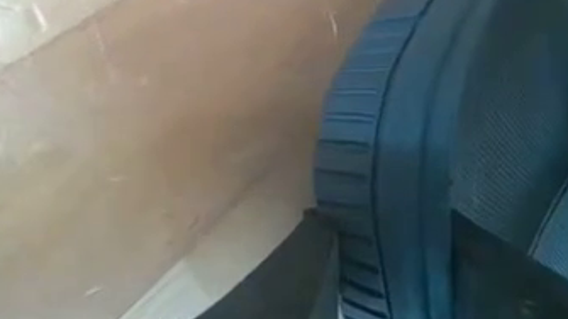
| depth reading for the black slide at (545, 95) (cm) | 19 |
| horizontal and vertical fingertip correction for the black slide at (545, 95) (cm) | right: 7, up: 1 |
